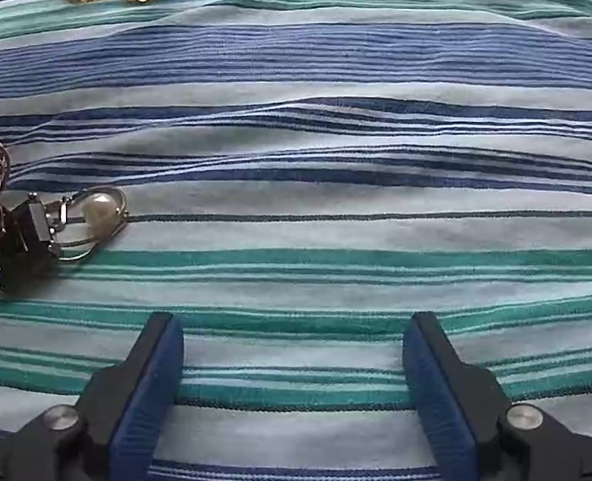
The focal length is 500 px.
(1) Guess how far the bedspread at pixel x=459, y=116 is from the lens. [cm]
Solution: About 17.2 centimeters from the camera.
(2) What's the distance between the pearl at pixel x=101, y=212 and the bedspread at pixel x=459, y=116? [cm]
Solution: Looks like 13.1 centimeters.
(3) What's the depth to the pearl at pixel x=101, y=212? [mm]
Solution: The depth is 150 millimeters.
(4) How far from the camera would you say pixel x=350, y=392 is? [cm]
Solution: The depth is 11.2 centimeters.
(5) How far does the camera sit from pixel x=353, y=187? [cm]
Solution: The depth is 15.2 centimeters.
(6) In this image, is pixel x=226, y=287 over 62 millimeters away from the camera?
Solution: yes
